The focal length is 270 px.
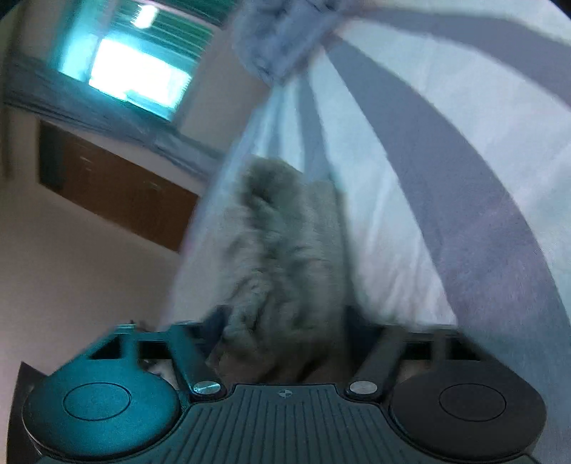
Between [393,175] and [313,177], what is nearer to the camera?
[393,175]

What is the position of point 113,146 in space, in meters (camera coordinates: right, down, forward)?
(-1.384, -0.778, 1.675)

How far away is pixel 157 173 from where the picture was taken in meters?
1.890

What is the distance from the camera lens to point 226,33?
119.1 centimetres

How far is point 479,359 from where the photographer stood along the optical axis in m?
0.064

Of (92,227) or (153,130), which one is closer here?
(153,130)

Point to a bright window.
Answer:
[139, 71]

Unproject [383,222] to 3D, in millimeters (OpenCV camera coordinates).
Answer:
(59, -14, 157)

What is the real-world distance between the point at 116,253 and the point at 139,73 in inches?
79.28

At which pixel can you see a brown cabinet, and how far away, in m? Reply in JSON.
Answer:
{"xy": [118, 186], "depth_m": 1.949}

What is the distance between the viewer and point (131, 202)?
6.856 ft

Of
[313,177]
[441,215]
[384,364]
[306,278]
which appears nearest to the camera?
[384,364]

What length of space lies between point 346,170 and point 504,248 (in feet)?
0.509

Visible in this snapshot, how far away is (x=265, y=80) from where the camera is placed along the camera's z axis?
69.4 cm

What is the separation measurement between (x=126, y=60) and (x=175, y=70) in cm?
63.1

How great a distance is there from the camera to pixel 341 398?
0.172 feet

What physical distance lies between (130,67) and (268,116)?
273.2 cm

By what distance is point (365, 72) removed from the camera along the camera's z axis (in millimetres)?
260

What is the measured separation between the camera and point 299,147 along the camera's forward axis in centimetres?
35.1
